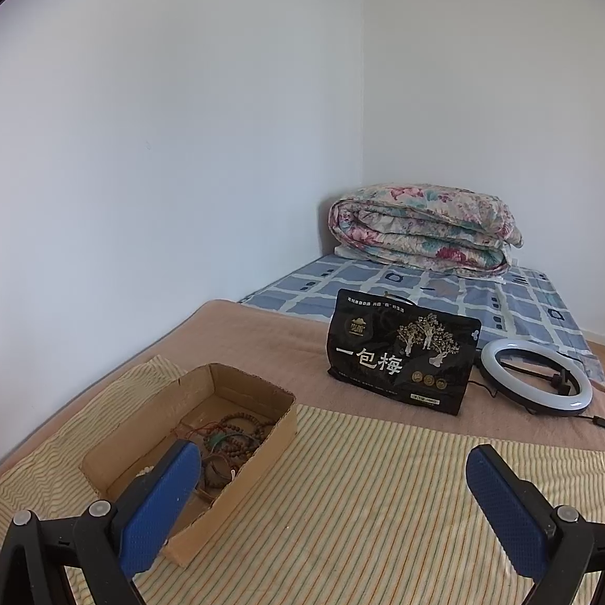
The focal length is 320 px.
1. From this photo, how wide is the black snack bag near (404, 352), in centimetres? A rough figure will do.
Around 15 centimetres across.
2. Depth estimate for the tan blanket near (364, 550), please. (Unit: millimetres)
That's 284 millimetres.
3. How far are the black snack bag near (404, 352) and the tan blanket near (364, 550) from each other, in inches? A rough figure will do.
roughly 12 inches
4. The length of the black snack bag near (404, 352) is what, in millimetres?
233 millimetres end to end.
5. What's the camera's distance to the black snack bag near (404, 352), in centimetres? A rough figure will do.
Around 49 centimetres.
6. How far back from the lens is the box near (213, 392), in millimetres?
It's roughly 488 millimetres from the lens.
